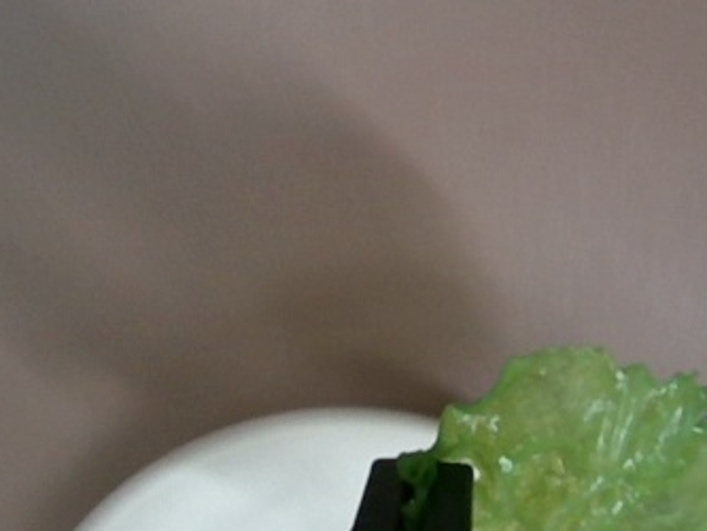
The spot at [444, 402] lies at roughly 307 mm from the camera.
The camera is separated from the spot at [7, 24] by 282 mm.
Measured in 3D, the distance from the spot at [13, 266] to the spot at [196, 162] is 71 mm.
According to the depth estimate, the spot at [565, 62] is 282 mm from the camera.
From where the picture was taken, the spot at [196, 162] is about 291 mm away.
